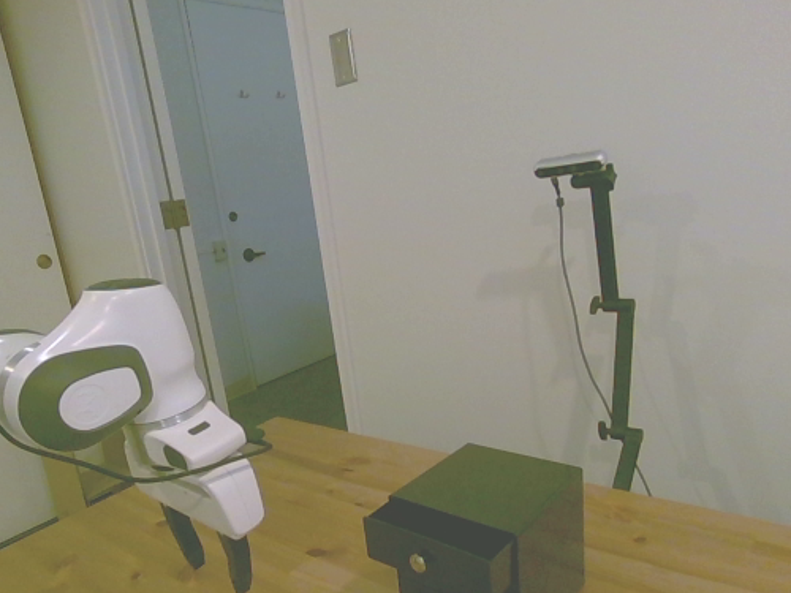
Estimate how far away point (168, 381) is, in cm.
58.7
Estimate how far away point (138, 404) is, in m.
0.548
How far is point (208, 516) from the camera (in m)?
0.620
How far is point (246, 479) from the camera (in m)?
0.596
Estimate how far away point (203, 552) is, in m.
0.731
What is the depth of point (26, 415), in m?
0.498
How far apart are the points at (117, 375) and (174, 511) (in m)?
0.230
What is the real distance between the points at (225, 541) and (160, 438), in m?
0.130
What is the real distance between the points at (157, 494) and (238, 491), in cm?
14.8
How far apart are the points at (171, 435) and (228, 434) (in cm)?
5.3
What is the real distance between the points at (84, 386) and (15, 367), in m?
0.062
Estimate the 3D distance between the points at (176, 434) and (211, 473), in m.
0.051
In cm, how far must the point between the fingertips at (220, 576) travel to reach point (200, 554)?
4.2
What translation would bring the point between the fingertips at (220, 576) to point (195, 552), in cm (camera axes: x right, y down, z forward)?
-3.4, -2.0, 1.9
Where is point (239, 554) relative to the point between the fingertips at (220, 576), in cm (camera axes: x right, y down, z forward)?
3.3, -4.3, -5.4
